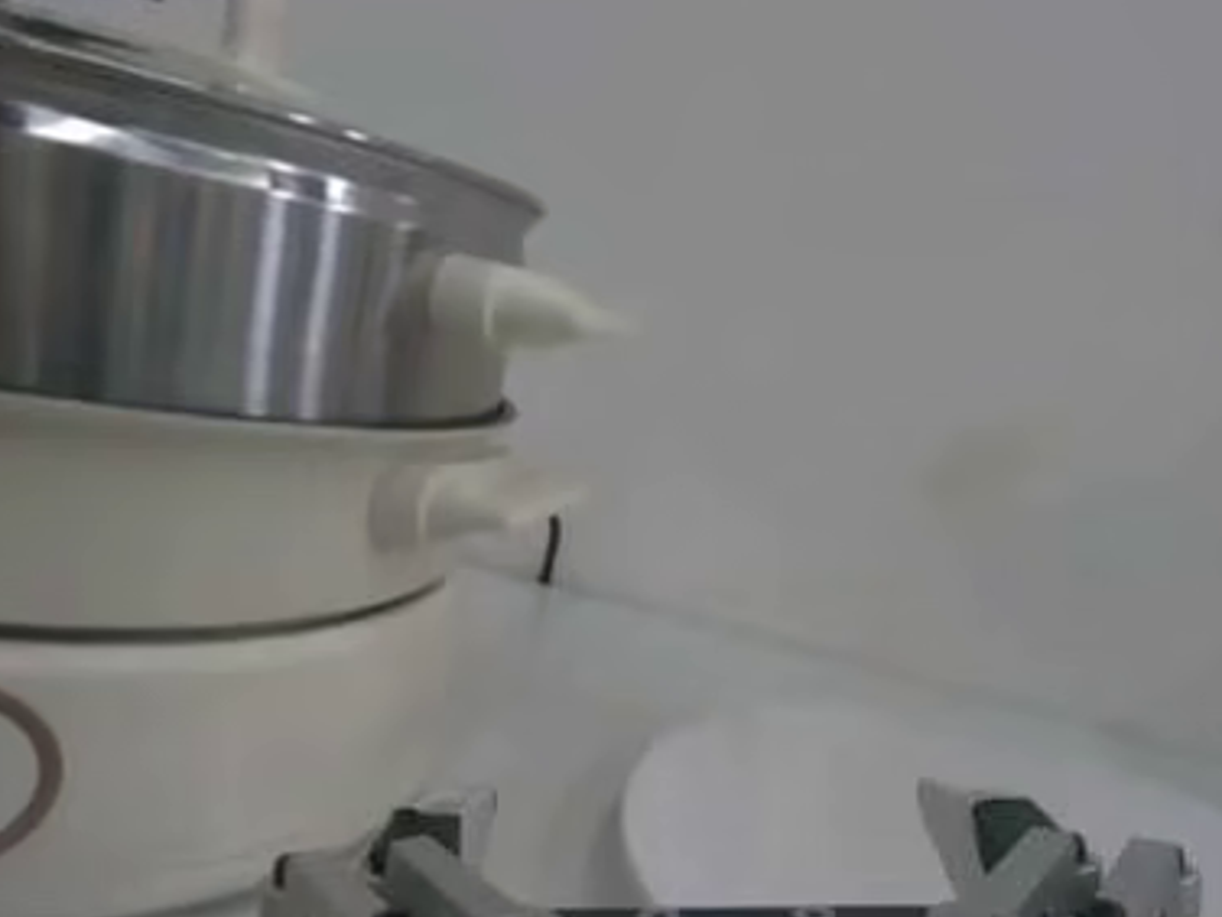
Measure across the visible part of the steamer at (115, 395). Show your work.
Real size: about 21.5 cm
Opposite edges: (115, 43), (115, 915)
Size in pixels = 915 - 43 = 872 px
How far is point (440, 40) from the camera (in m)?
0.68
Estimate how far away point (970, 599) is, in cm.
67.6
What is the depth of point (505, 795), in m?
0.42
